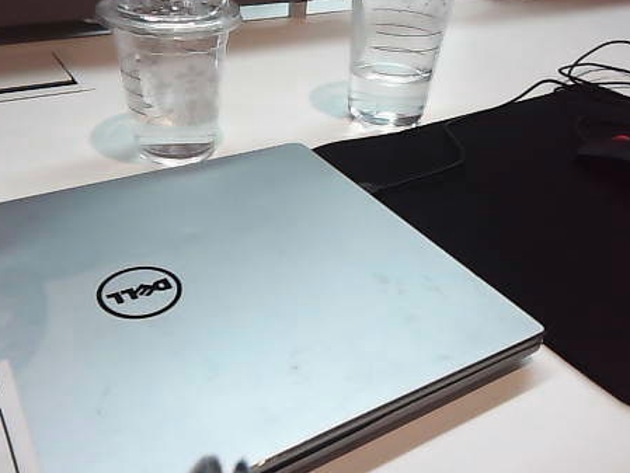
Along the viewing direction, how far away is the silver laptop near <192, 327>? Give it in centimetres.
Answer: About 29.6 cm.
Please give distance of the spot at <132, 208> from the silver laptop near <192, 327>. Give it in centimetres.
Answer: About 11.4 cm.
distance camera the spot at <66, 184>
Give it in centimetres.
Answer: About 43.5 cm.
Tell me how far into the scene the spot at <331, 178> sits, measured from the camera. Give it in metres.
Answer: About 0.425 m.
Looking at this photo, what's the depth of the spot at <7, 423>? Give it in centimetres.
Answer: About 24.4 cm.
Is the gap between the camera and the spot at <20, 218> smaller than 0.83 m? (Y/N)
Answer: Y.
